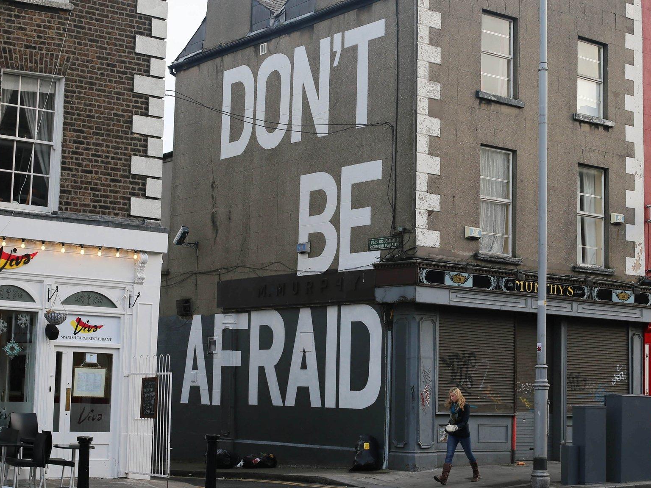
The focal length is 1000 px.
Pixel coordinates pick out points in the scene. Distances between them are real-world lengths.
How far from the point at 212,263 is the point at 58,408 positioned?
927 cm

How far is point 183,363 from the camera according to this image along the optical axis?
25017mm

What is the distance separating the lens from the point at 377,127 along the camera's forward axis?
2066cm

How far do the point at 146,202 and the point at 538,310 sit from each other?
22.5 feet

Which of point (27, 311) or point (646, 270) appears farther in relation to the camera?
point (646, 270)

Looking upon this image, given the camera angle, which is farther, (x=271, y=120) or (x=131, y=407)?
(x=271, y=120)

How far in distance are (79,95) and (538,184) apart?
31.5 feet

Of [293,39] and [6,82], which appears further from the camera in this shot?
[293,39]

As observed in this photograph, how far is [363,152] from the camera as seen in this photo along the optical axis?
21.0m

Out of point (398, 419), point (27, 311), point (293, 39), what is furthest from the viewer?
point (293, 39)

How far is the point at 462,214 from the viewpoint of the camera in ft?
66.4

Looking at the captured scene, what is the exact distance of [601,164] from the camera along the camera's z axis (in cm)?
2259

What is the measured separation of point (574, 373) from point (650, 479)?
485cm

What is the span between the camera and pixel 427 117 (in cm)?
1985

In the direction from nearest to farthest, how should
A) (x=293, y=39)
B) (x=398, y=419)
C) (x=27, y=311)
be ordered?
(x=27, y=311)
(x=398, y=419)
(x=293, y=39)

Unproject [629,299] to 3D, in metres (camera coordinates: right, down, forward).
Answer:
(6.76, 1.23, 22.49)

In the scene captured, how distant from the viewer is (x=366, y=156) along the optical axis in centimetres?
2089

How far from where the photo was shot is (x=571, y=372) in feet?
71.8

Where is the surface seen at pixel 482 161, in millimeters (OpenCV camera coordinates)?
(3265, -1710, 20927)

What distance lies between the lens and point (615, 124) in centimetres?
2294

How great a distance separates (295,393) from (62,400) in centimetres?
712

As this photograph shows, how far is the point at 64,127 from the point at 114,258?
2.24m

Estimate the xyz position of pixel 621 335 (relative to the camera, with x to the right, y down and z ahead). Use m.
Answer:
(6.67, 2.06, 22.85)
